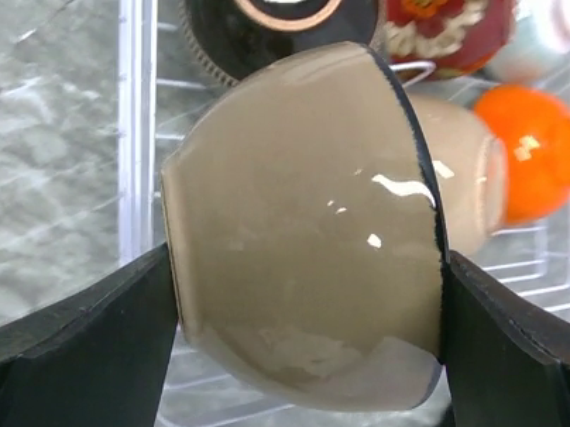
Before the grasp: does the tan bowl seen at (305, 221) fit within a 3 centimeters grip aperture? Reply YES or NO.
NO
